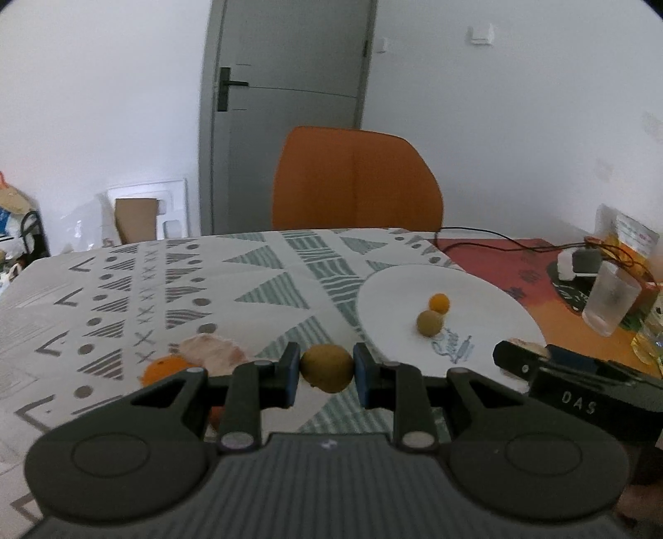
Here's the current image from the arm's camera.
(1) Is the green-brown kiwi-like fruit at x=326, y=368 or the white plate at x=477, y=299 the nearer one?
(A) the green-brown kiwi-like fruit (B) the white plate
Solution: (A) the green-brown kiwi-like fruit
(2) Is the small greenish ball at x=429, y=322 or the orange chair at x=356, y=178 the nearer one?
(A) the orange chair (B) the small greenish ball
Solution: (B) the small greenish ball
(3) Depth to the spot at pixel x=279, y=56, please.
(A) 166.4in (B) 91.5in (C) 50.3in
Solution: (C) 50.3in
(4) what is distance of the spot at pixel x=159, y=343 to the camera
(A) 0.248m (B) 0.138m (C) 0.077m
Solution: (A) 0.248m
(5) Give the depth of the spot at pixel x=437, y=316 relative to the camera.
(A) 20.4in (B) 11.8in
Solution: (B) 11.8in
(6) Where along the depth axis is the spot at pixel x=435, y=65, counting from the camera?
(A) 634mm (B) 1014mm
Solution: (B) 1014mm
